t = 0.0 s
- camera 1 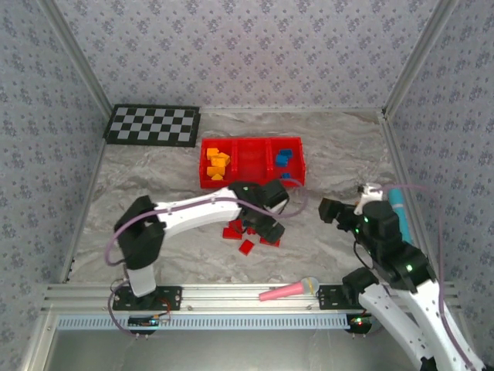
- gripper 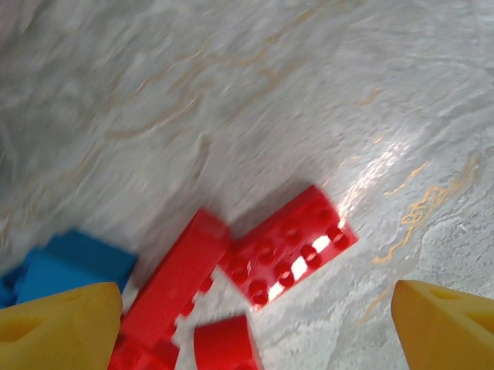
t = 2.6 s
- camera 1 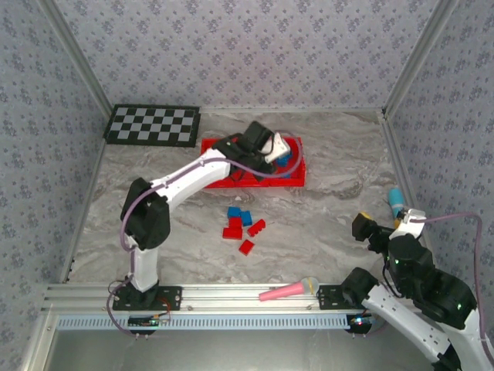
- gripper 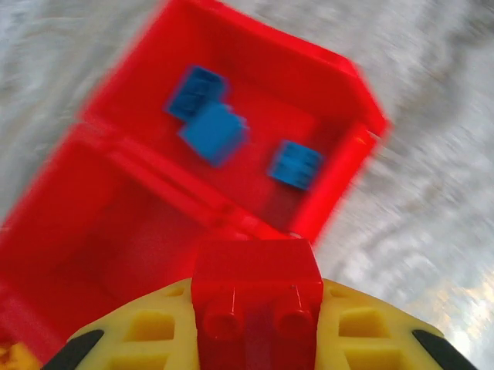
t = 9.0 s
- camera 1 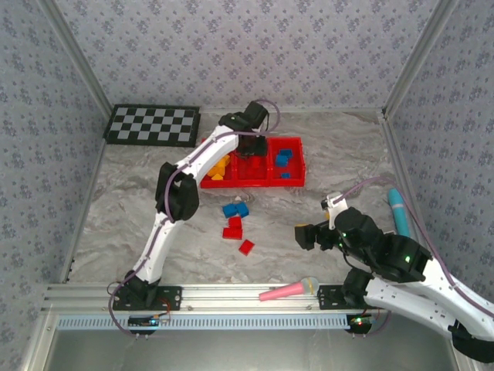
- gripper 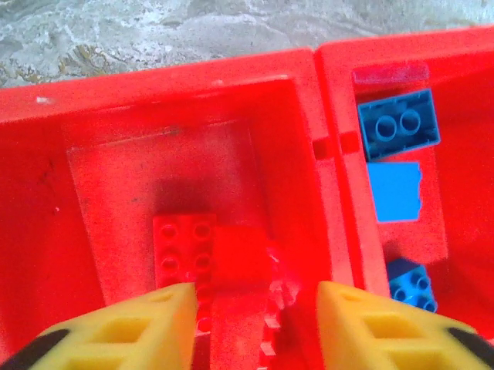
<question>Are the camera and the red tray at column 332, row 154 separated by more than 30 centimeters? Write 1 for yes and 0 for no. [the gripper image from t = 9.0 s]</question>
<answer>0</answer>
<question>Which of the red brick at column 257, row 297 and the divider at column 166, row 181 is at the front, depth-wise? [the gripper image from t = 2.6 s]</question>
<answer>the red brick</answer>
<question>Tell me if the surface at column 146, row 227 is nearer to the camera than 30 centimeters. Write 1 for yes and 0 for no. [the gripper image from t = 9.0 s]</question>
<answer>1</answer>
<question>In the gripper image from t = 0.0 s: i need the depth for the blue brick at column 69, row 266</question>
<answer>roughly 13.5 centimeters</answer>
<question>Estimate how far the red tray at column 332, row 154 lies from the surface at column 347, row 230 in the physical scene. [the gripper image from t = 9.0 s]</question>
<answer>roughly 2.8 centimeters</answer>
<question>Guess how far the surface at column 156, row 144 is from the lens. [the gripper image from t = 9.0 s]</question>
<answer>roughly 16.4 centimeters</answer>
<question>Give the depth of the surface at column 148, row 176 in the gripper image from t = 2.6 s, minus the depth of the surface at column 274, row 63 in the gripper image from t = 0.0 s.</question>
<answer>3.9 centimeters</answer>
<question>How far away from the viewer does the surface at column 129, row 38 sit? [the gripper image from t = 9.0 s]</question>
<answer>roughly 16.1 centimeters</answer>
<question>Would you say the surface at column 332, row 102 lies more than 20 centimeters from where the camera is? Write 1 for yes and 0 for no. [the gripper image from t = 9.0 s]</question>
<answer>0</answer>
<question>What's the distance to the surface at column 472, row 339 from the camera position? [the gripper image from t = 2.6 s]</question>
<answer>roughly 21.3 centimeters</answer>
